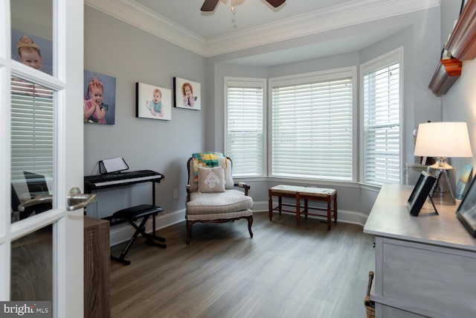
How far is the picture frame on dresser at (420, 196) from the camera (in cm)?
132.9
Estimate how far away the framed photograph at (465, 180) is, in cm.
165.5
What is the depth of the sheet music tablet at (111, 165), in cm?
290.4
